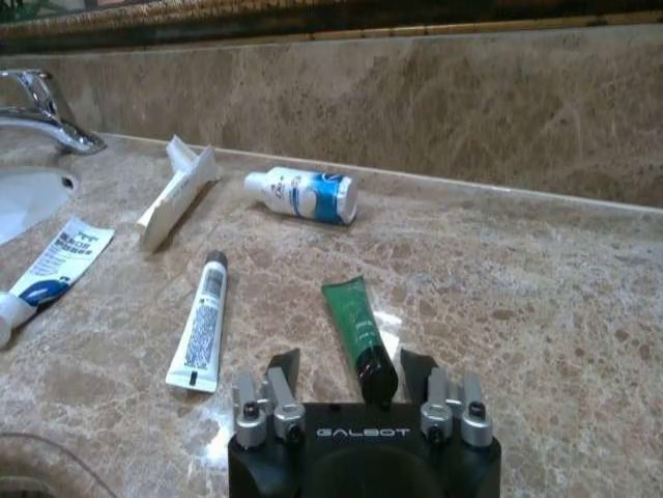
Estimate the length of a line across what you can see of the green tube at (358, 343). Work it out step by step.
Real size ≈ 2.6 cm
Edge pixels: (345, 349), (380, 336)
Size in pixels = √((380 − 345)² + (349 − 336)²) = 37 px
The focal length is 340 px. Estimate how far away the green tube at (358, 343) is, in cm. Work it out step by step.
Distance from the camera = focal length × real size ÷ size in pixels = 340 × 2.6 ÷ 37 = 23.9 cm
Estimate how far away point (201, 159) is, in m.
0.447
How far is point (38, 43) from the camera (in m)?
0.728
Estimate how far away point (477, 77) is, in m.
0.352
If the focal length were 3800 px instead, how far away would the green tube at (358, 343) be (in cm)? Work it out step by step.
Distance from the camera = focal length × real size ÷ size in pixels = 3800 × 2.6 ÷ 37 = 267.0 cm
